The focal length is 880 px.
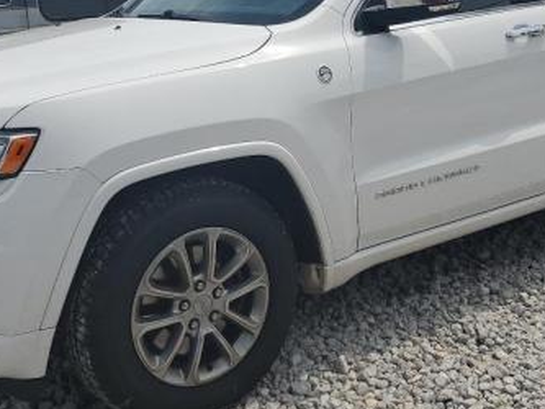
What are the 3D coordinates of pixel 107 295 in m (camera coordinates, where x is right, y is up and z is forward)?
(-0.51, -0.28, 2.76)

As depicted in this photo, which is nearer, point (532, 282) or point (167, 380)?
point (167, 380)

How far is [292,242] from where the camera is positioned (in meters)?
3.20

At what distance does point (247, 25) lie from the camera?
10.8ft

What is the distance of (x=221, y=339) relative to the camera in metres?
3.06

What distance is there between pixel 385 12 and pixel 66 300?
5.06 feet

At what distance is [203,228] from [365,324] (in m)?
1.18

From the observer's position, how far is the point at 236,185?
119 inches

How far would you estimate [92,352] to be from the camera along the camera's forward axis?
9.16ft

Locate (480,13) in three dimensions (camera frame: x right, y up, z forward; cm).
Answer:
(88, 80, 368)

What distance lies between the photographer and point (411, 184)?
3404 mm

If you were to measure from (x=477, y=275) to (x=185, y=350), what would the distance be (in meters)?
1.77

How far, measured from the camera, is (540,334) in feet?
12.1

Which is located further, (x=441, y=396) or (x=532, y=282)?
(x=532, y=282)

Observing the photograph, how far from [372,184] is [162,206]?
86 centimetres

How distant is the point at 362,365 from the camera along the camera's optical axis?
3484 millimetres

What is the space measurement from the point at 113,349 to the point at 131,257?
0.98ft

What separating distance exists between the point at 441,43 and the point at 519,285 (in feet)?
4.33

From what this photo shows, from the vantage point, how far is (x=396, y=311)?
3.91 metres

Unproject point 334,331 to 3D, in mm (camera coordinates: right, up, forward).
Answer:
(265, -537, 3756)

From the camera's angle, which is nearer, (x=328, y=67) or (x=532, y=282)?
(x=328, y=67)
